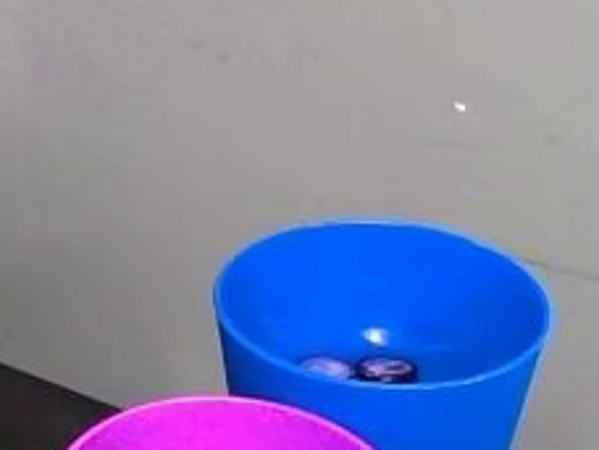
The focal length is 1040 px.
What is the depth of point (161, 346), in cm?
83.6
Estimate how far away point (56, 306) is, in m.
0.891
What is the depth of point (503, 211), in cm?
60.3
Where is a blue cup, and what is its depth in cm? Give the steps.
Position in the image: (321, 290)
Endpoints: (261, 240), (512, 434)
Size in the image = √((512 - 261)² + (434 - 240)²) = 317 px
Physical size ≈ 6.6 cm
Distance = focal length × physical size / size in the image = 1040 × 6.6 / 317 = 21.7 cm
